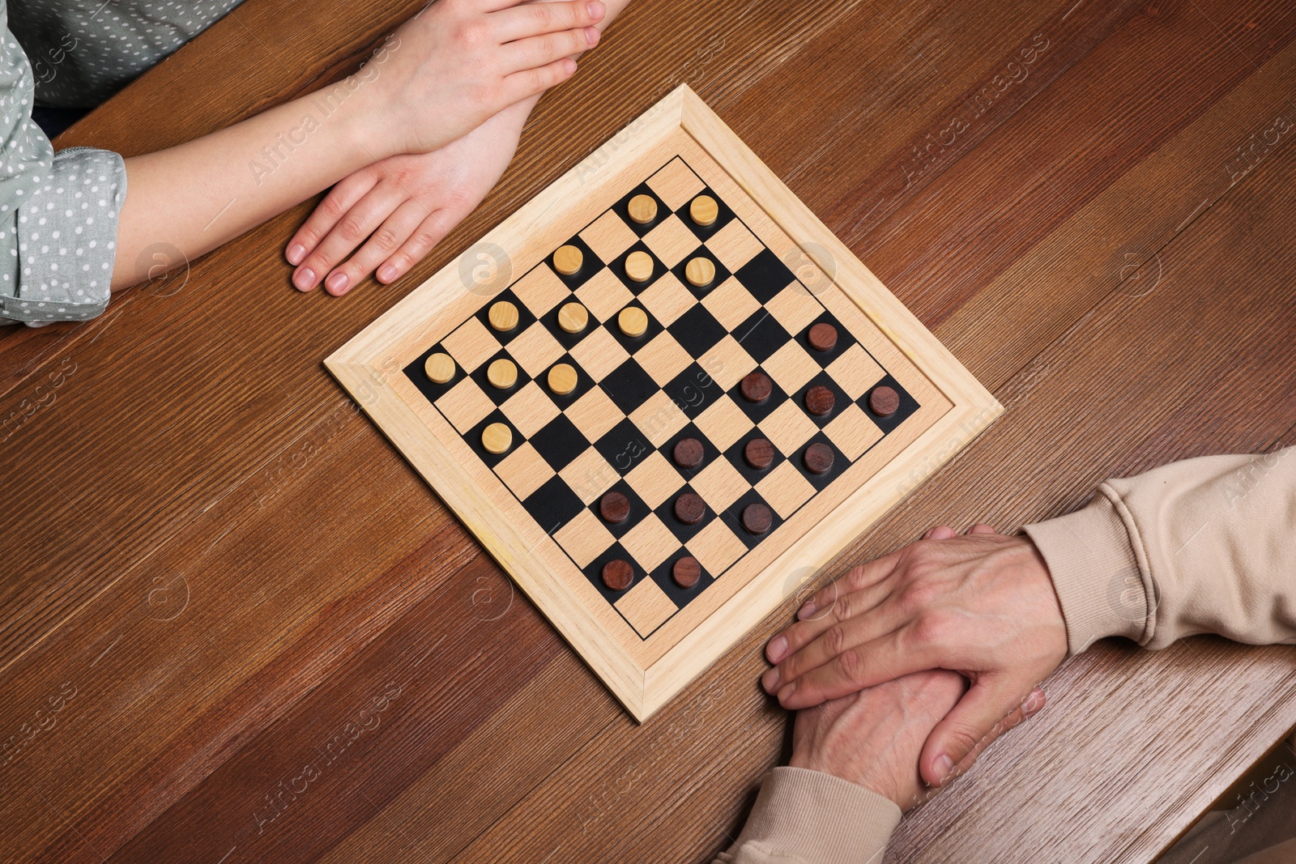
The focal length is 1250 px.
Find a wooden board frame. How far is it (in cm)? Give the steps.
Position in the image: (522, 245)
Opposite edges: (336, 354), (969, 442)
Size in the image = √((969 - 336)² + (442 - 354)²) = 639 px
Actual size ≈ 41.4 cm
Distance = focal length × actual size / size in the image = 1250 × 41.4 / 639 = 81.0 cm
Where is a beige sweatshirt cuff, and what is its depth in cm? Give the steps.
Position in the image: (1094, 572)
Opposite edges: (1075, 512), (1114, 635)
Size in the image = √((1114 - 1075)² + (635 - 512)²) = 129 px
Actual size ≈ 7.9 cm
Distance = focal length × actual size / size in the image = 1250 × 7.9 / 129 = 76.6 cm
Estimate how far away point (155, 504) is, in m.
0.793
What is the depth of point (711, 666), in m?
0.775
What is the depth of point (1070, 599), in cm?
76.0
